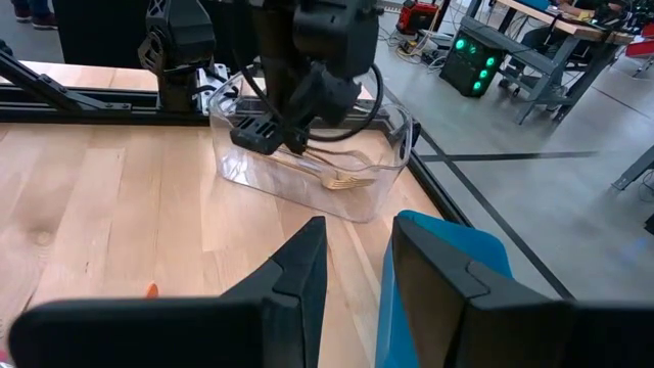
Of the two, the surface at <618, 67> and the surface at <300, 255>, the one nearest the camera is the surface at <300, 255>.
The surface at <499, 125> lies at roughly 9 ft from the camera.
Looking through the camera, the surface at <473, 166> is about 7 ft away.
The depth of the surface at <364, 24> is 1 ft.
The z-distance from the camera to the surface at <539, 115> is 11 ft.
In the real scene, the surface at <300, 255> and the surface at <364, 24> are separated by 1 ft, point to point.
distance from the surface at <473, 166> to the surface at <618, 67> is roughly 11 ft
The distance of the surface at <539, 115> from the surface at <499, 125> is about 2 ft.
